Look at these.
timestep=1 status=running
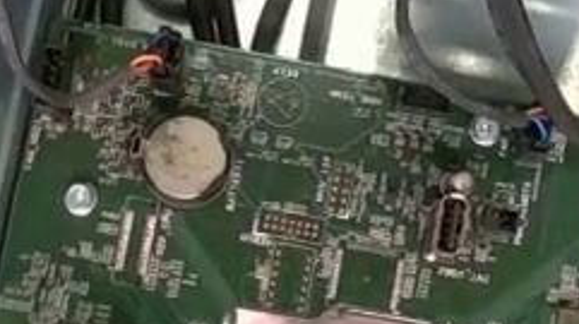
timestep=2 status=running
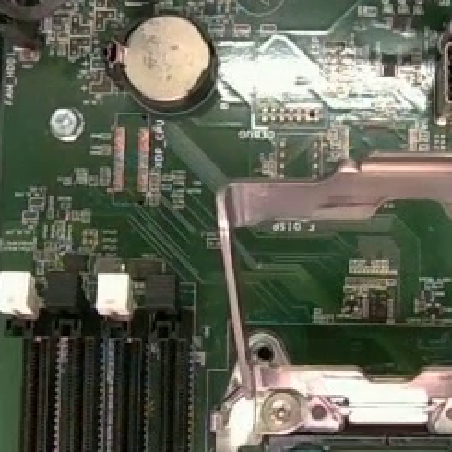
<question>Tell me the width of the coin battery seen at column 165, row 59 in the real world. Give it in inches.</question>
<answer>1.0</answer>
